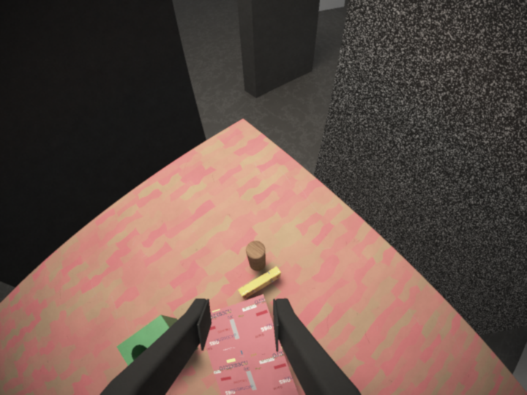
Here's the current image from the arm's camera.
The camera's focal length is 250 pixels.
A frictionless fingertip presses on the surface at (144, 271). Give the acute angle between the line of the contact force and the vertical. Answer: Approx. 0°.
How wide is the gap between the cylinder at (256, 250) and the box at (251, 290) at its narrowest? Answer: Approx. 0.013 m.
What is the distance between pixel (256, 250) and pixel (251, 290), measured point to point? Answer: Approx. 0.055 m.
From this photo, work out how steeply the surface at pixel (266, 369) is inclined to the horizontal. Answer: Approx. 17°.
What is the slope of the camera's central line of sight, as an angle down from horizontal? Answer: Approx. 59°.
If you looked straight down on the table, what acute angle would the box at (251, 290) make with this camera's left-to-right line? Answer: Approx. 32°.
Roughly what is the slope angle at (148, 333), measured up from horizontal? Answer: Approx. 0°.
